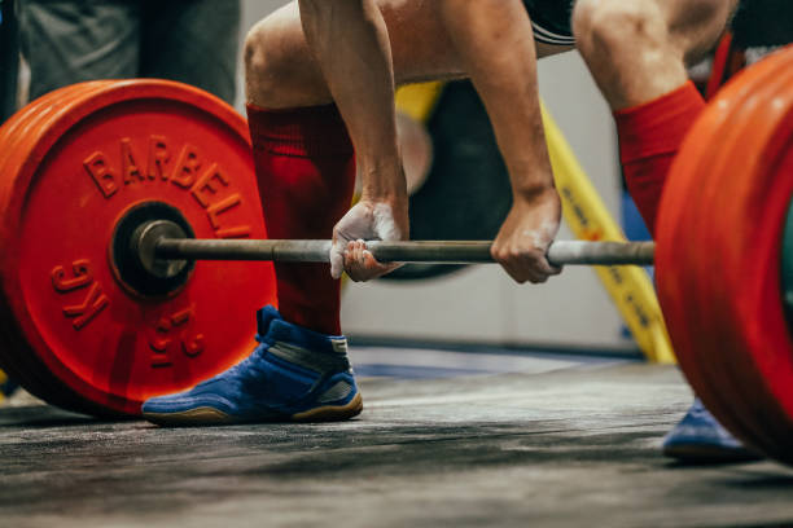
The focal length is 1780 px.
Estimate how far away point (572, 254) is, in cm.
199.2
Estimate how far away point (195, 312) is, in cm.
259.0
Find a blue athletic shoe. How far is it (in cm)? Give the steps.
Location: (270, 383)
Endpoints: (143, 414), (347, 363)
Size in the image = √((347 − 143)² + (414 − 363)²) = 210 px
Real size ≈ 28.3 cm
Distance = focal length × real size / size in the image = 1780 × 28.3 / 210 = 239.9 cm
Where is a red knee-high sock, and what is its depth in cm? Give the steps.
Location: (305, 201)
Endpoints: (297, 110), (315, 330)
Size in the image = √((315 − 297)² + (330 − 110)²) = 221 px
Real size ≈ 30.0 cm
Distance = focal length × real size / size in the image = 1780 × 30.0 / 221 = 241.6 cm
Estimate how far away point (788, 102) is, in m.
1.760
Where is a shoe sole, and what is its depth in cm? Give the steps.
Location: (231, 419)
Endpoints: (148, 419), (360, 409)
Size in the image = √((360 − 148)² + (419 − 409)²) = 212 px
Real size ≈ 28.2 cm
Distance = focal length × real size / size in the image = 1780 × 28.2 / 212 = 236.8 cm
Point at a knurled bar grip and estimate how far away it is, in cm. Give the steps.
Location: (399, 250)
Endpoints: (154, 250), (652, 254)
Size in the image = √((652 − 154)² + (254 − 250)²) = 498 px
Real size ≈ 59.5 cm
Distance = focal length × real size / size in the image = 1780 × 59.5 / 498 = 212.7 cm
